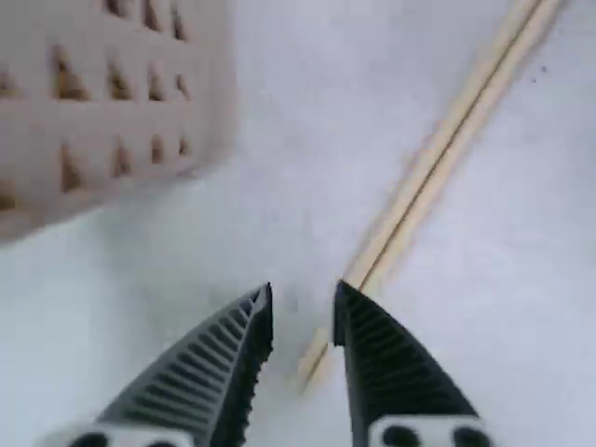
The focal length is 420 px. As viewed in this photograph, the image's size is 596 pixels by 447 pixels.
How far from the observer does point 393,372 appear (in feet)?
0.308

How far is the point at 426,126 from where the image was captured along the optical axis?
0.429 feet

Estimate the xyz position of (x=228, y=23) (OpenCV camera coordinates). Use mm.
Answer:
(-18, -59, 129)

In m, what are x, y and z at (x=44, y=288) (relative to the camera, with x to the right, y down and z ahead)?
(-0.095, 0.027, 0.165)

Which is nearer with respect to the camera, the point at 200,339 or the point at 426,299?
the point at 200,339

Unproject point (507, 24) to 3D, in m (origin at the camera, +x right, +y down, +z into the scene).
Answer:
(0.062, -0.055, 0.121)

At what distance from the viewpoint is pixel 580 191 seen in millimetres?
131

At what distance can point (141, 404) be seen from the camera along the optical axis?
0.282 ft

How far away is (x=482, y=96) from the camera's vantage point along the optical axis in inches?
4.99

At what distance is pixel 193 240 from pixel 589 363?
147mm

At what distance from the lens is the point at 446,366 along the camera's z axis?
155 mm

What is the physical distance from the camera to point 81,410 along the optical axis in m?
0.182

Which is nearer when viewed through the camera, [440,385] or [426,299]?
[440,385]

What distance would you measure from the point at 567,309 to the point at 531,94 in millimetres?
74

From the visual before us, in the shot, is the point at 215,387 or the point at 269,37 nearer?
the point at 215,387

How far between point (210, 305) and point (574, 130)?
0.132m

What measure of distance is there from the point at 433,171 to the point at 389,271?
37mm

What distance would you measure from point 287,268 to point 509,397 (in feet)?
0.313

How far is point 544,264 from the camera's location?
0.140 m

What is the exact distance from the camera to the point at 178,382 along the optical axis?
3.62 inches
